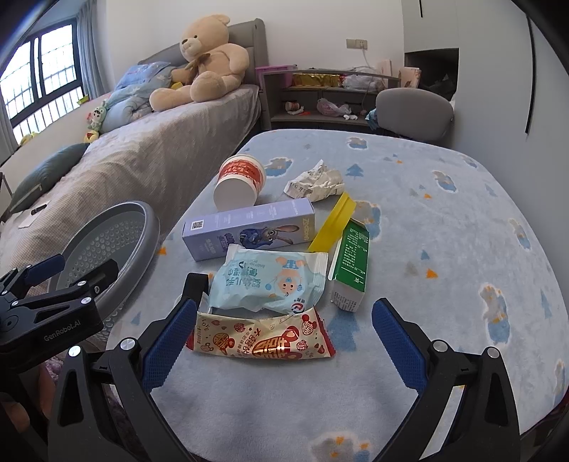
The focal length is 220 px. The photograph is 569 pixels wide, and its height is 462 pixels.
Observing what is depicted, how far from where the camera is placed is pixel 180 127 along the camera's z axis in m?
0.75

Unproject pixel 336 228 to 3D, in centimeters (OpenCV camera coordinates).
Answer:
(4.8, -0.9, 20.1)

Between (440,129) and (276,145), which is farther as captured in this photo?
(440,129)

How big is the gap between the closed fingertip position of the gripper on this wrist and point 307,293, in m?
0.06

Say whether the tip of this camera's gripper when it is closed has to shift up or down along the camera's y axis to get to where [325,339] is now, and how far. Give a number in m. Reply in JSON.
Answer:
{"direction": "down", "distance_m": 0.046}

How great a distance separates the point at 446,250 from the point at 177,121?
0.98 meters

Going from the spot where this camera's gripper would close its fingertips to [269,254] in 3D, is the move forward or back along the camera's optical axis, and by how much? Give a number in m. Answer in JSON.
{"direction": "forward", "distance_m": 0.074}

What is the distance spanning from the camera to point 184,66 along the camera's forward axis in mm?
1258

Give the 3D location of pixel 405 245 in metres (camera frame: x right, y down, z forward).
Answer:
(0.152, 0.009, 0.245)

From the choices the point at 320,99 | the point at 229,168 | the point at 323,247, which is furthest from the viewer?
the point at 320,99

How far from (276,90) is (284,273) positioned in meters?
1.44

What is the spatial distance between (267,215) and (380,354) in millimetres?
181

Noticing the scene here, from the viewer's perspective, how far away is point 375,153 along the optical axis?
0.44 m

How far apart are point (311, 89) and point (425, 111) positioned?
0.93 meters

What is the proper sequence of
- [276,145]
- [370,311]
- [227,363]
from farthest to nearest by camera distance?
[276,145] → [370,311] → [227,363]

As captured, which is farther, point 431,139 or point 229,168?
point 431,139

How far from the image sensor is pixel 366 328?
17.9 cm

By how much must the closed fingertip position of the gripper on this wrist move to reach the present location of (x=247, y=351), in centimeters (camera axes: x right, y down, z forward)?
(-3.1, 5.4, 2.6)

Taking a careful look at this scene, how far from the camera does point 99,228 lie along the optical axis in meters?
0.33

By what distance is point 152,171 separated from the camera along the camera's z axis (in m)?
0.65

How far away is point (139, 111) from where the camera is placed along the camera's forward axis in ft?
3.90

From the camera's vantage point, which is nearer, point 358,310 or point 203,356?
point 203,356

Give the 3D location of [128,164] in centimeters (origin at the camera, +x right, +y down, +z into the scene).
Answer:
(-50.7, -24.0, 54.4)

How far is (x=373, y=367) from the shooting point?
0.498ft

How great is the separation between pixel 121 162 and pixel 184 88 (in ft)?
3.23

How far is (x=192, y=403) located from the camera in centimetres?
13.5

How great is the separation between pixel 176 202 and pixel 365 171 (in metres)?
0.73
